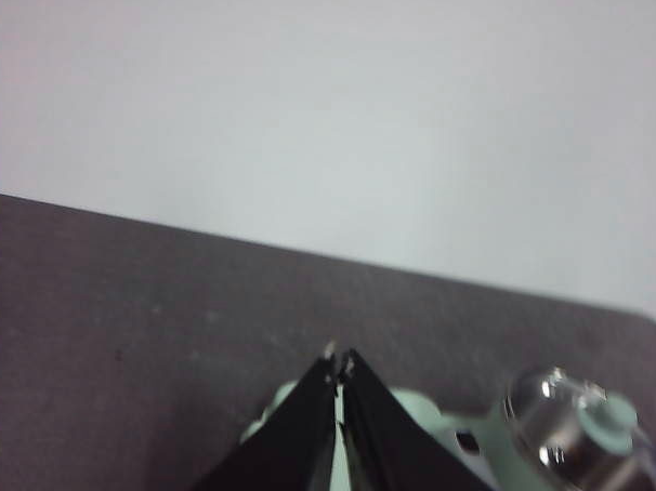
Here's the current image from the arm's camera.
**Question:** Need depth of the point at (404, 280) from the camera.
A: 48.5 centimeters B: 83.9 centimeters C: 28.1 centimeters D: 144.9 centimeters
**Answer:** B

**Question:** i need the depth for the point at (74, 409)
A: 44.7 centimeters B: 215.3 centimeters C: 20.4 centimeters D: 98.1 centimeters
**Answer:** A

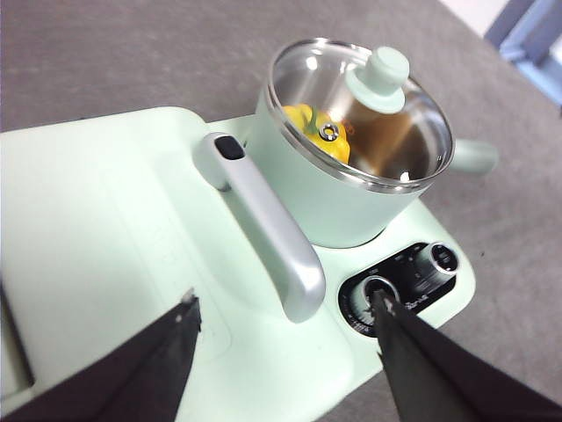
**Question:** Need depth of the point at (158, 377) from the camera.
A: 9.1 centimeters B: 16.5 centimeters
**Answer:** A

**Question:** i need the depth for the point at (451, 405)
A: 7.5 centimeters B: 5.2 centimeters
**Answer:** A

